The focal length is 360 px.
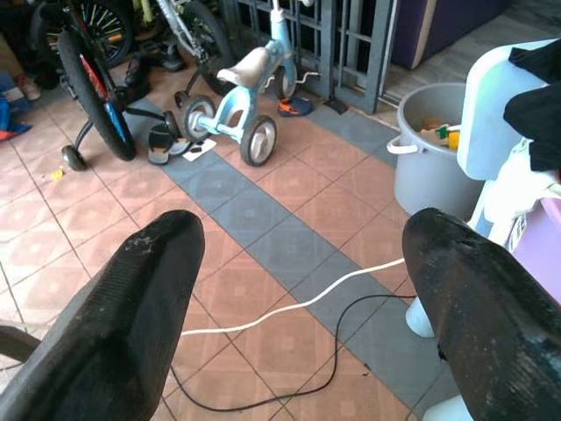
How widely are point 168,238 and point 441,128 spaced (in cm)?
109.3

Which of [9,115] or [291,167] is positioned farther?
[9,115]

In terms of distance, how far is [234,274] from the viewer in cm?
99.3

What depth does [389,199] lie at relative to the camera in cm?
111.2

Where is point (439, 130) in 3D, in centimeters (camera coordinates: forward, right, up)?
(103.2, 44.6, 23.0)

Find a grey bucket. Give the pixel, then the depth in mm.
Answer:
(429, 149), 834 mm

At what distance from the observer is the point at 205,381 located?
0.827 metres

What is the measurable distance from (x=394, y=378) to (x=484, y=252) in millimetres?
851

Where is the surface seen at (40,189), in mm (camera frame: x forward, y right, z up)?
(1254, -866, 74)

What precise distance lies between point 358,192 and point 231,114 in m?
0.535

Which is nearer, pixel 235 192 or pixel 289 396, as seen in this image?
pixel 289 396

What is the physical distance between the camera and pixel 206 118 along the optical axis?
1287 mm

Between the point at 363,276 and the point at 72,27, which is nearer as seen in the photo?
the point at 363,276

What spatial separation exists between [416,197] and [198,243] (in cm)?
98.0

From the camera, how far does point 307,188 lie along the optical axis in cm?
116.9

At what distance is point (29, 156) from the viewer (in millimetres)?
1375

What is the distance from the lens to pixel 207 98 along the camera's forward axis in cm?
130.3

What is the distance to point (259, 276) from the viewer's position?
3.227ft
